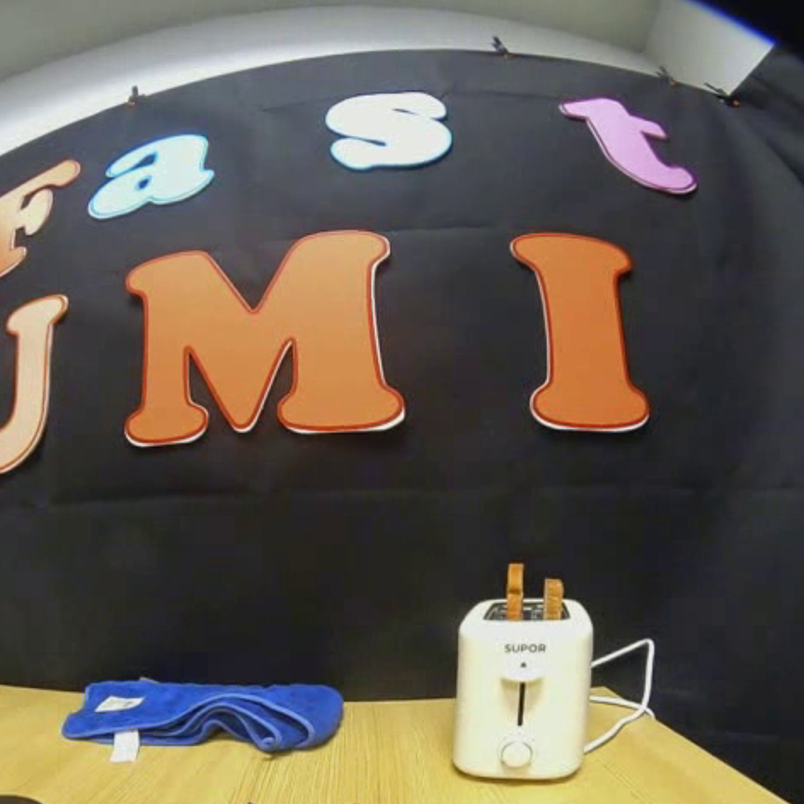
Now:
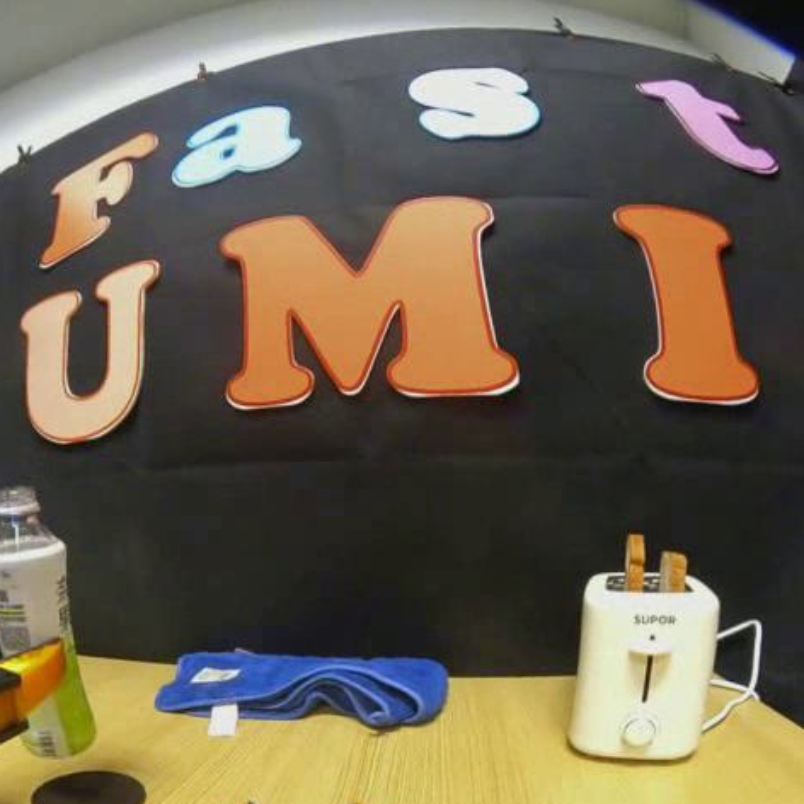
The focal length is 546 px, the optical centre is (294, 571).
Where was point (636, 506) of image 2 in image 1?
[524, 533]
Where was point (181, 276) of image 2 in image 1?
[91, 308]
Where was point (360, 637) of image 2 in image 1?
[246, 667]
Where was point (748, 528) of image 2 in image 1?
[637, 551]
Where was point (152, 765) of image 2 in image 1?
[56, 789]
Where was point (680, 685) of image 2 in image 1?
[555, 709]
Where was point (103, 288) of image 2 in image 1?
[13, 321]
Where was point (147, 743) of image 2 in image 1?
[52, 769]
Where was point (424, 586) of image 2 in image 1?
[314, 615]
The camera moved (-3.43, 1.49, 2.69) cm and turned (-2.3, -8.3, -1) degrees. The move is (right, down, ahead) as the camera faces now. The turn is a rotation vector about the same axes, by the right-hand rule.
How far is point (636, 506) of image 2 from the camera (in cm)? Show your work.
Match in image 1: (524, 533)
Lens distortion: too large to triangulate
Estimated depth ~ 51.2 cm
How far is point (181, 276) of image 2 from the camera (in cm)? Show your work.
Match in image 1: (91, 308)
Lens distortion: too large to triangulate
Estimated depth ~ 67.2 cm
